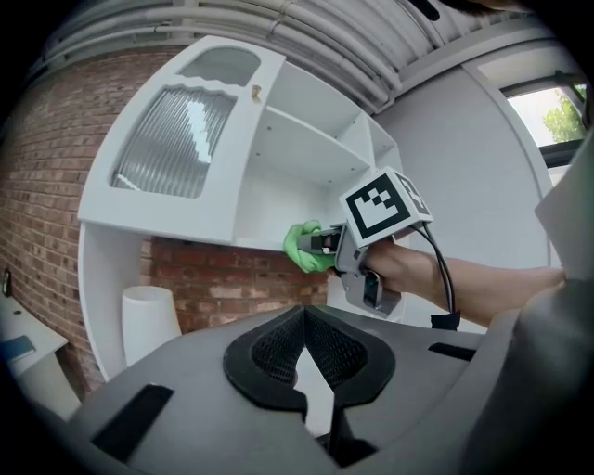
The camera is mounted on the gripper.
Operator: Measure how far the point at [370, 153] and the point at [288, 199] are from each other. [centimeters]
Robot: 37.7 cm
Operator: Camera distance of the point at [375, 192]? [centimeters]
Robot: 12.5 cm
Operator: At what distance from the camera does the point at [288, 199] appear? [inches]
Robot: 21.6 in
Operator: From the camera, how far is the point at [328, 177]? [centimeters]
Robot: 56.1 cm
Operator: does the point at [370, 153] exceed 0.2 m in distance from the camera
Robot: yes
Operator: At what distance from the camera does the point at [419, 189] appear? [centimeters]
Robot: 77.3 cm
